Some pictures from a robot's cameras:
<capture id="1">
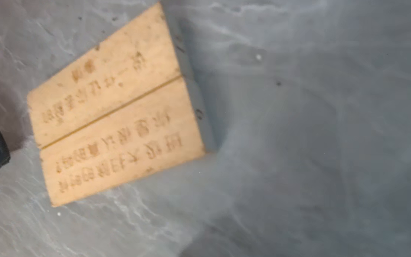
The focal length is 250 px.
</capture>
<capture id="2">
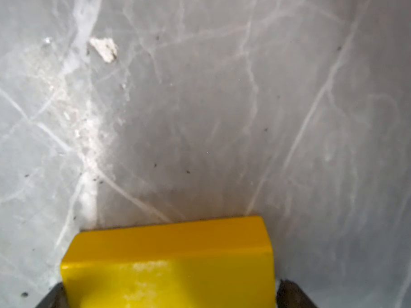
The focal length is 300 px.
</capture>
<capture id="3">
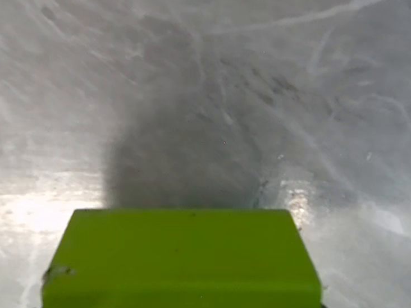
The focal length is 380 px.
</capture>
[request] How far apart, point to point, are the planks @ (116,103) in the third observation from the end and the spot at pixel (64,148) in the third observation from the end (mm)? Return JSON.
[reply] {"result_mm": 32}
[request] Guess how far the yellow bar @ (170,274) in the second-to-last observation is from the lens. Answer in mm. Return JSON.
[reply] {"result_mm": 88}
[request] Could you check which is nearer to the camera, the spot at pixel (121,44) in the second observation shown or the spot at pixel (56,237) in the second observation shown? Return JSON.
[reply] {"result": "spot at pixel (121,44) in the second observation shown"}
